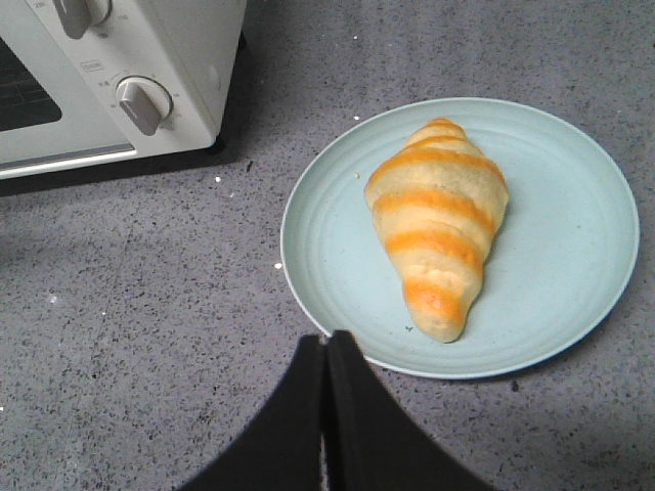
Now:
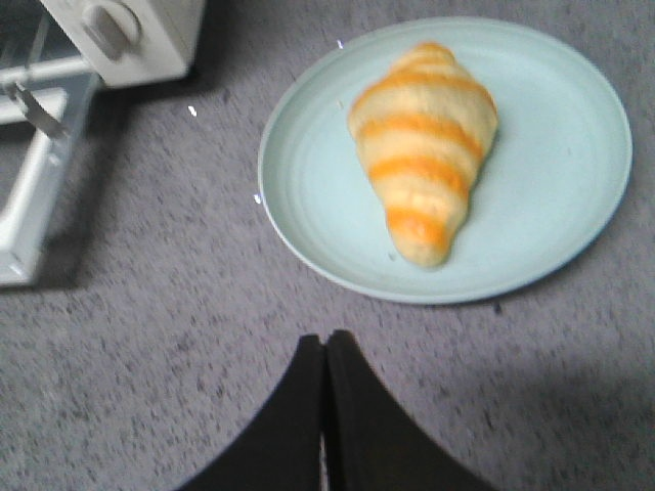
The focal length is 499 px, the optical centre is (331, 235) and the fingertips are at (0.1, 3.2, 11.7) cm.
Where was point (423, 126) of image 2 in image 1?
[437, 202]
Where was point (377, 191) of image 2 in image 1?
[394, 264]
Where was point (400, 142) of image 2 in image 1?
[416, 216]
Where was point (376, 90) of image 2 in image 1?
[392, 164]
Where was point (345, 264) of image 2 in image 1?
[362, 335]
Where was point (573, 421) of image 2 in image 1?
out of view
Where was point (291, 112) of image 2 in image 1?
[311, 182]
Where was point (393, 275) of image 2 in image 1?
[410, 348]
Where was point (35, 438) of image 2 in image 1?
out of view
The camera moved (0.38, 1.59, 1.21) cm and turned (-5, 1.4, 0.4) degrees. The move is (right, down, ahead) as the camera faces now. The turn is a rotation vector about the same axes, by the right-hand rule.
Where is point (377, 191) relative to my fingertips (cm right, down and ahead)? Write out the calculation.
Match in image 1: (394, 264)
Lens distortion: small
With the camera's turn undone = (394, 264) rotated by (5, -1.4, -0.4) degrees = (382, 220)
Parallax in y = 220 − 191 = 29 px
Pixels from centre = 220 − 235 = -15 px
Depth = (focal length × move down − pixels from centre × move ahead) ÷ parallax = (499 × 1.59 − (-15) × 1.21) ÷ 29 = (793.41 − (-18.15)) ÷ 29 = 811.56 ÷ 29 = 28.0 cm
Right of the camera = (x − centre x) × depth ÷ focal length = (377 − 331) × 28.0 ÷ 499 = 2.6 cm
Down from the camera = (y − centre y) × depth ÷ focal length = (191 − 235) × 28.0 ÷ 499 = -2.5 cm
Offset = (right, down, depth) − fingertips = (2.6, -2.5, 28.0) − (0.1, 3.2, 11.7) = (2.5, -5.7, 16.3) cm
If I closed now, would that point be between the fingertips? no
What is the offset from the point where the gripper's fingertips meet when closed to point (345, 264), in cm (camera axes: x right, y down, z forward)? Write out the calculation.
Match in image 1: (362, 335)
Lens distortion: small
With the camera's turn undone = (362, 335) rotated by (5, -1.4, -0.4) degrees = (350, 290)
Parallax in y = 290 − 264 = 26 px
Pixels from centre = 290 − 235 = 55 px
Depth = (focal length × move down − pixels from centre × move ahead) ÷ parallax = (499 × 1.59 − 55 × 1.21) ÷ 26 = (793.41 − 66.55) ÷ 26 = 726.86 ÷ 26 = 28.0 cm
Right of the camera = (x − centre x) × depth ÷ focal length = (345 − 331) × 28.0 ÷ 499 = 0.8 cm
Down from the camera = (y − centre y) × depth ÷ focal length = (264 − 235) × 28.0 ÷ 499 = 1.6 cm
Offset = (right, down, depth) − fingertips = (0.8, 1.6, 28.0) − (0.1, 3.2, 11.7) = (0.7, -1.6, 16.3) cm
If I closed now, would that point be between the fingertips? no
